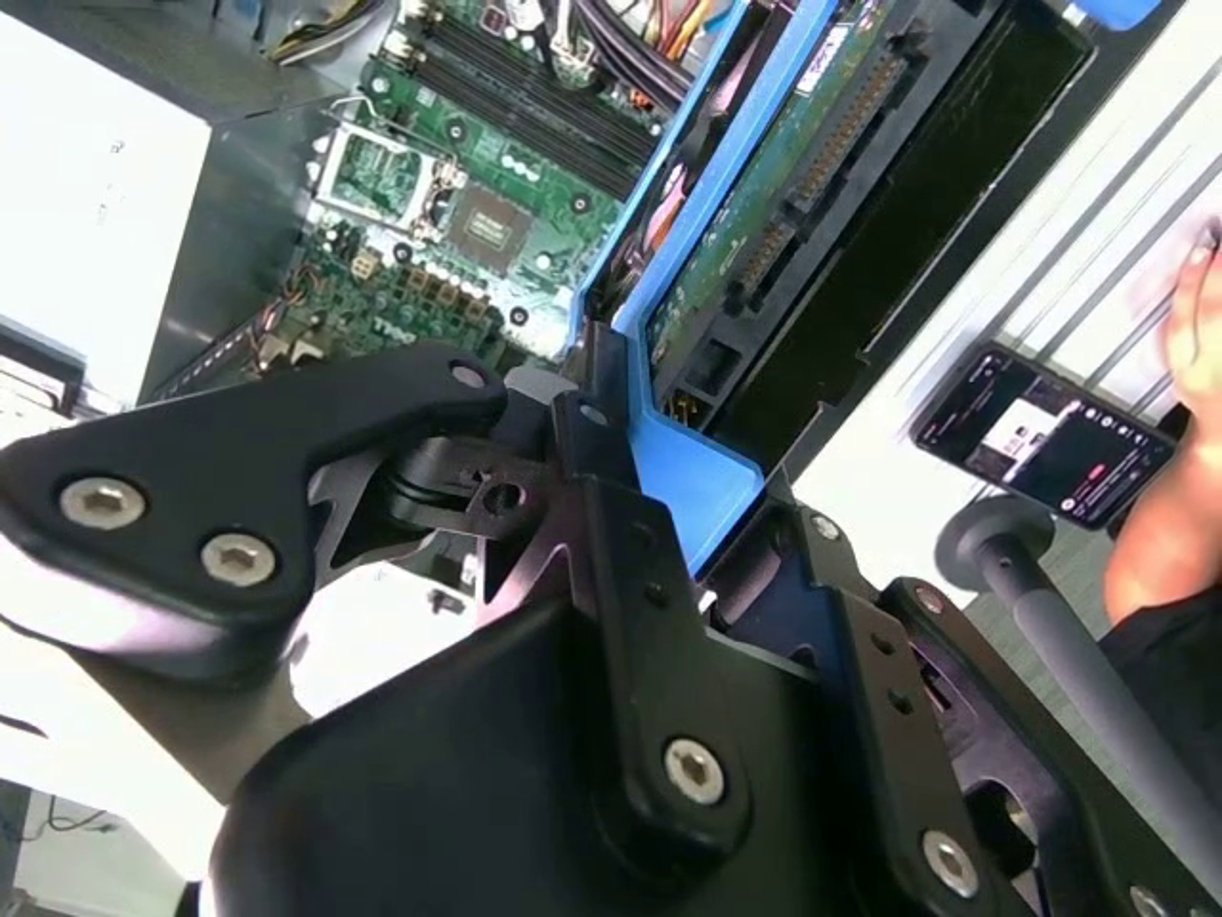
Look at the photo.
Would shifting the processor chip at 489,230 a little to the right in the picture bring it closer to the phone there?
yes
To separate the processor chip at 489,230 from the phone by inserting the gripper between them, on which side of the phone does it enter in the image, right or left?
left
Could a hand that only just wraps around the processor chip at 489,230 manage to wrap around the phone?
no
If you moved each item into the custom-cut foam slot meant for the other, which would drop in easily, the phone or the processor chip at 489,230?
the processor chip
